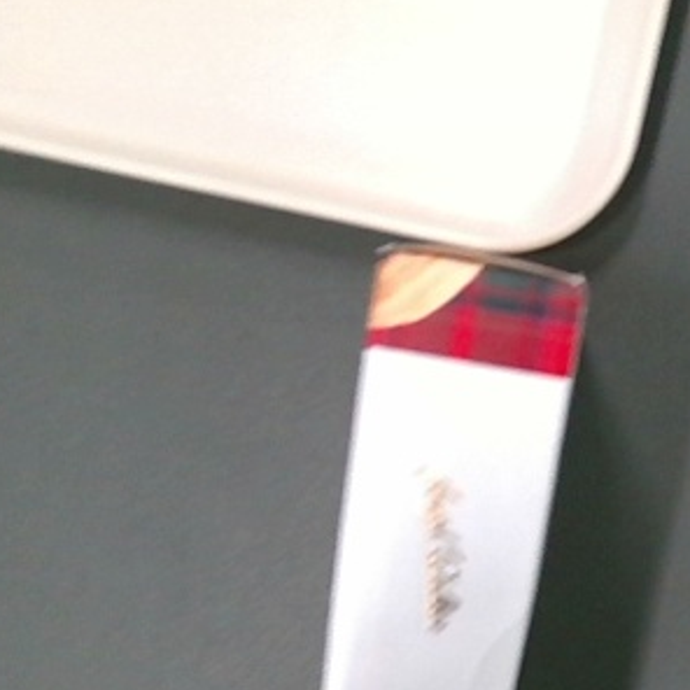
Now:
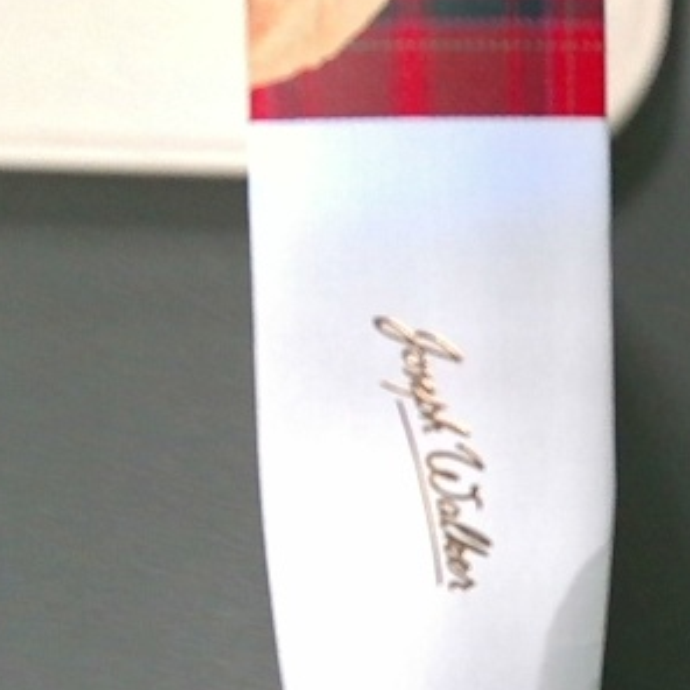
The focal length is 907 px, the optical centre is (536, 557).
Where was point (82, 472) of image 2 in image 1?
[167, 419]
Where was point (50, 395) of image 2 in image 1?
[151, 357]
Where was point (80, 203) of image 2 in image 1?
[194, 217]
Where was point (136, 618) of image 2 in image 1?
[191, 533]
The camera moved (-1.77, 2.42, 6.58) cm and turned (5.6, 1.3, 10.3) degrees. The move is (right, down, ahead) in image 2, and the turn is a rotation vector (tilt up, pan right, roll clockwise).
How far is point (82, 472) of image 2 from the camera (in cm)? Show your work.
Match in image 1: (167, 419)
Lens distortion: small
With the camera's turn undone = (167, 419) rotated by (-5.6, -1.3, -10.3) degrees = (134, 577)
Shift in y = 577 - 472 = 105 px
Pixels from centre = 577 - 557 = 20 px
Depth = (focal length * move down - pixels from centre * move ahead) / shift = (907 * 2.42 - 20 * 6.58) / 105 = (2194.94 - 131.6) / 105 = 2063.34 / 105 = 19.7 cm
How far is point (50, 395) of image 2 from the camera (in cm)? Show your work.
Match in image 1: (151, 357)
Lens distortion: small
With the camera's turn undone = (151, 357) rotated by (-5.6, -1.3, -10.3) degrees = (110, 519)
Shift in y = 519 - 395 = 124 px
Pixels from centre = 519 - 557 = -38 px
Depth = (focal length * move down - pixels from centre * move ahead) / shift = (907 * 2.42 - (-38) * 6.58) / 124 = (2194.94 - (-250.04)) / 124 = 2444.98 / 124 = 19.7 cm
